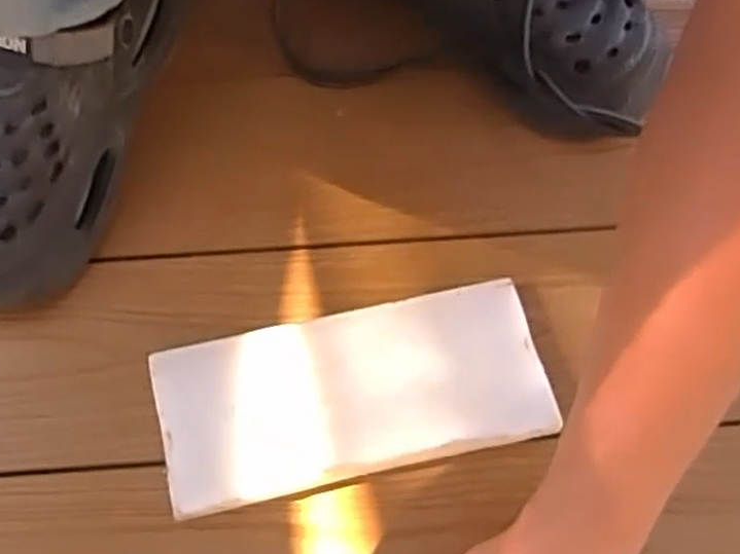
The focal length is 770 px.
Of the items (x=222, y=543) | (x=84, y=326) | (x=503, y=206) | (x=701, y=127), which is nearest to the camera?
(x=701, y=127)

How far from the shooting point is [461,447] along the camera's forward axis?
1.460ft

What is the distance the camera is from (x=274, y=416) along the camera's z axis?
1.475 feet

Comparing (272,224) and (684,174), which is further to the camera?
(272,224)

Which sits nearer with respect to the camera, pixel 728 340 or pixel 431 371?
pixel 728 340

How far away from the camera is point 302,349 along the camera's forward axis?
1.543 ft

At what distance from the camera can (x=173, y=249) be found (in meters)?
0.520

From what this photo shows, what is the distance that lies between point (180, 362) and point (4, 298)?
11.2cm

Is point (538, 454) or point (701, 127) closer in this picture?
point (701, 127)

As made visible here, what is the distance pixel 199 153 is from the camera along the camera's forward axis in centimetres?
54.7

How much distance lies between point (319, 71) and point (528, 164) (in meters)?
0.164

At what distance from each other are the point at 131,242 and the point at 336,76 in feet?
0.626

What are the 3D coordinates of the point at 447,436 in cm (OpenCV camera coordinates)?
(4.5, 9.4, 44.4)

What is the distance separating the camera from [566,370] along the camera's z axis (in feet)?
1.586

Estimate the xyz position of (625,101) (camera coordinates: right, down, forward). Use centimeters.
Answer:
(16.4, -11.0, 52.8)

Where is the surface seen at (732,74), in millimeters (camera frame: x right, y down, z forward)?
(128, -70, 292)

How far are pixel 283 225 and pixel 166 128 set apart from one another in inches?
4.26

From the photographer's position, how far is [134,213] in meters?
0.526

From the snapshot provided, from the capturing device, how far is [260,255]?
51.8cm

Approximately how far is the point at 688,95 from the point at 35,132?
1.185 feet

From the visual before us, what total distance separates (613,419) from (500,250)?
21.9 centimetres

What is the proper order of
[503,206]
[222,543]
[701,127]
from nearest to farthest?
[701,127], [222,543], [503,206]

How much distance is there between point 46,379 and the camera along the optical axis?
0.478 meters
